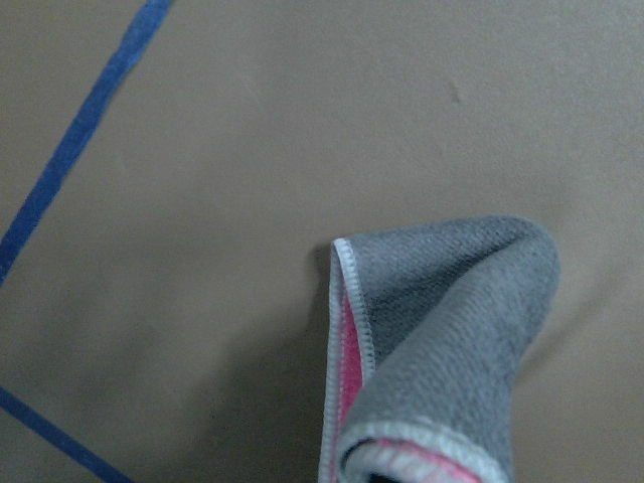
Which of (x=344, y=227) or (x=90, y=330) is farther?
(x=90, y=330)

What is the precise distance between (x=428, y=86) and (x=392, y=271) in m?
0.069

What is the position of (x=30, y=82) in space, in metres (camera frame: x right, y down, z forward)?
(-0.117, -0.063, 0.186)

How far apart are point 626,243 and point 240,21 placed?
0.168m

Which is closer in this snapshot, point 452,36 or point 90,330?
point 452,36

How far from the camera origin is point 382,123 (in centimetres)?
17.6

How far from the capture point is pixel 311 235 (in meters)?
0.189

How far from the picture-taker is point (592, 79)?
165 millimetres

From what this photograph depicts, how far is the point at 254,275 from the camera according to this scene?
19.5 centimetres

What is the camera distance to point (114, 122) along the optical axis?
0.186 m

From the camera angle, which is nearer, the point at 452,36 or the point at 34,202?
the point at 452,36

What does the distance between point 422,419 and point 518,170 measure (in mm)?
118

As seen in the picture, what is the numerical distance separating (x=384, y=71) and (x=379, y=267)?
7.2cm

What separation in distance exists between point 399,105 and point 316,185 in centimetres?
4.4

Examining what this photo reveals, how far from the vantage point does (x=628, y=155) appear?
170mm

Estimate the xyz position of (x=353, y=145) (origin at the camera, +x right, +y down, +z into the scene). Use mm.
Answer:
(12, -36, 179)

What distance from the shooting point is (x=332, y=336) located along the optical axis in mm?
180

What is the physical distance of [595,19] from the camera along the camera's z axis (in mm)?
161

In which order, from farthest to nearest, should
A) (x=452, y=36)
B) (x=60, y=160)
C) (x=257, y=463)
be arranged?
(x=257, y=463), (x=60, y=160), (x=452, y=36)

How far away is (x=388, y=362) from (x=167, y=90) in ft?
0.449

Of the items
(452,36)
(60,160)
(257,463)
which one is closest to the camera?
(452,36)

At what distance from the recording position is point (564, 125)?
17.0 centimetres

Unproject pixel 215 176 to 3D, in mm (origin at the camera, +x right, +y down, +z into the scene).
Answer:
(-43, -26, 187)
